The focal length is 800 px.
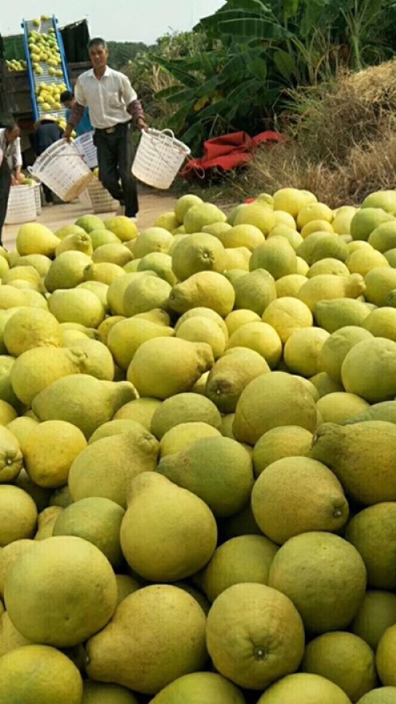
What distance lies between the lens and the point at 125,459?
228 centimetres

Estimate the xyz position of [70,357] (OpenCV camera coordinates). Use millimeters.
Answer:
(-451, 21, 2862)

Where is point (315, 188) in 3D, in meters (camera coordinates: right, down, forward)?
(1.20, -1.65, 8.37)

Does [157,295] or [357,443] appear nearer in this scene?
[357,443]

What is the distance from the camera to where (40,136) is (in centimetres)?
1568

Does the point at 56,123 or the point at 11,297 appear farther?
the point at 56,123

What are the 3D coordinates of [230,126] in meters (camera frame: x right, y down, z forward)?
(0.57, -3.80, 14.07)

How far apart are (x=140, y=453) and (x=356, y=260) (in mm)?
1822

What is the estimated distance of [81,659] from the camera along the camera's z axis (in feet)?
6.14

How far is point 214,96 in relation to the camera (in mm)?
14412

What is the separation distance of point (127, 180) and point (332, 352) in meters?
9.07

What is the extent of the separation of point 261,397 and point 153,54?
65.0 ft

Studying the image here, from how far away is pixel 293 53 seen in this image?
1298 centimetres

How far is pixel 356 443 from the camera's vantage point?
2.05 meters

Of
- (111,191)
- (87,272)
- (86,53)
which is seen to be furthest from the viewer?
(86,53)

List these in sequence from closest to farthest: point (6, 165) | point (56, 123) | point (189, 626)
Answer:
point (189, 626) → point (6, 165) → point (56, 123)

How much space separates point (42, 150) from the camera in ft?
52.5

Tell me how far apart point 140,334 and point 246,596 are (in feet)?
4.80

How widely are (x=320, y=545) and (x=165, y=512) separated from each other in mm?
383

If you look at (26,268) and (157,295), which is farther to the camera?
(26,268)

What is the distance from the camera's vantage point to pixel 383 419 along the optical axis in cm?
220

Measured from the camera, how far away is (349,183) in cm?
837

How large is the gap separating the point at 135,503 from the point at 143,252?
2.26m
